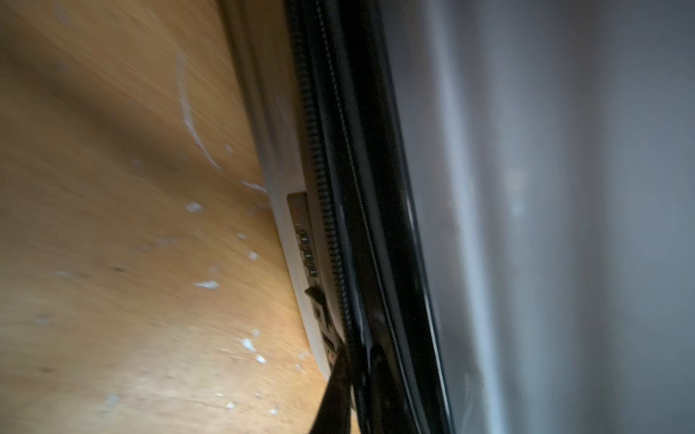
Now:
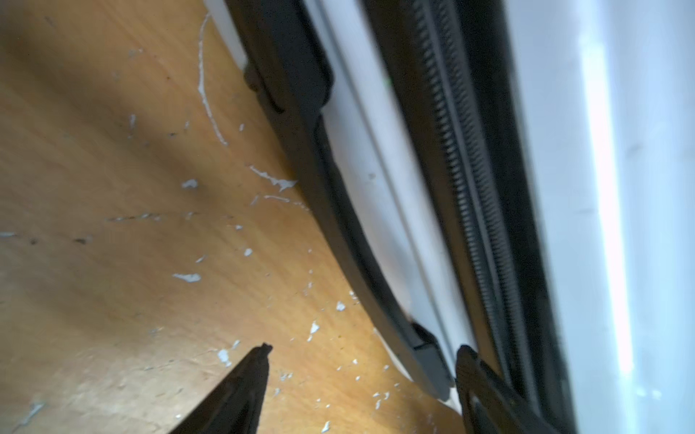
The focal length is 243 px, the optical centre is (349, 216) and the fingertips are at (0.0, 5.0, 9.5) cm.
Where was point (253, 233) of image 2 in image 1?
[255, 239]
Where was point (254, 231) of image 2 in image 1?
[255, 237]
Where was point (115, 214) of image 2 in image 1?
[139, 243]
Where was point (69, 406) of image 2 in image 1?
[135, 395]
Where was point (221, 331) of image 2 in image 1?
[242, 323]
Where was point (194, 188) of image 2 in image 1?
[198, 210]
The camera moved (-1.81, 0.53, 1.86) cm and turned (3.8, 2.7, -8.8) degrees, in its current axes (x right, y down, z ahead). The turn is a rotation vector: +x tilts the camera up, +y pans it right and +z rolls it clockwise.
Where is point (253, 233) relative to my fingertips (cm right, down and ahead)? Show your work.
Same point in image 1: (255, 239)
Lens distortion: small
Without the rotation = (255, 239) rotated by (-3.8, -2.7, 8.8) degrees = (237, 240)
Shift in x = 237 - 253 = -16 px
Pixels from centre = 237 - 349 = -112 px
Depth = (focal length * move right - pixels from centre * move ahead) / shift = (243 * (-1.81) - (-112) * 1.86) / (-16) = (-439.83 - (-208.32)) / (-16) = -231.51 / (-16) = 14.5 cm
Right of the camera = (x - centre x) * depth / focal length = (253 - 349) * 14.5 / 243 = -5.7 cm
Down from the camera = (y - centre y) * depth / focal length = (233 - 216) * 14.5 / 243 = 1.0 cm
From the fingertips = (right, down, depth) - fingertips = (-5.7, 1.0, 14.5) - (0.0, 5.0, 9.5) = (-5.7, -4.0, 5.0) cm
Would the fingertips close on that exact spot? no
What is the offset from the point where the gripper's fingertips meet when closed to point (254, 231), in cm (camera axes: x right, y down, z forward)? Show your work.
Same point in image 1: (255, 237)
Lens distortion: small
Without the rotation = (255, 237) rotated by (-3.8, -2.7, 8.8) degrees = (238, 238)
Shift in x = 238 - 254 = -16 px
Pixels from centre = 238 - 349 = -111 px
Depth = (focal length * move right - pixels from centre * move ahead) / shift = (243 * (-1.81) - (-111) * 1.86) / (-16) = (-439.83 - (-206.46)) / (-16) = -233.37 / (-16) = 14.6 cm
Right of the camera = (x - centre x) * depth / focal length = (254 - 349) * 14.6 / 243 = -5.7 cm
Down from the camera = (y - centre y) * depth / focal length = (231 - 216) * 14.6 / 243 = 0.9 cm
From the fingertips = (right, down, depth) - fingertips = (-5.7, 0.9, 14.6) - (0.0, 5.0, 9.5) = (-5.7, -4.1, 5.1) cm
Would the fingertips close on that exact spot? no
